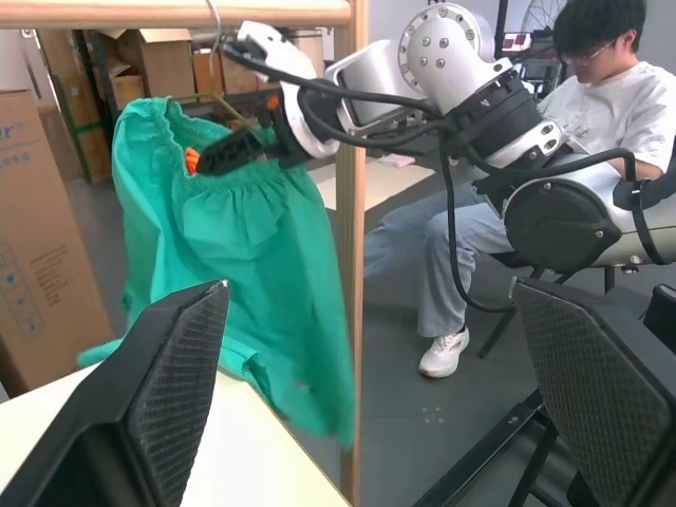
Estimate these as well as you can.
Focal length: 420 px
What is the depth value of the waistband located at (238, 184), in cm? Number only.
39.5
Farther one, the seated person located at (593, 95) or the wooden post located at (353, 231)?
seated person
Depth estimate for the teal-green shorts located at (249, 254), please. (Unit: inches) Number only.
16.4
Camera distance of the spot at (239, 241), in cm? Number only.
41.0
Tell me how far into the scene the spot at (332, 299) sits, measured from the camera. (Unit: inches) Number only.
16.5
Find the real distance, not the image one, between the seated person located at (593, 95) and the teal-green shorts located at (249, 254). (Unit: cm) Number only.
113.0
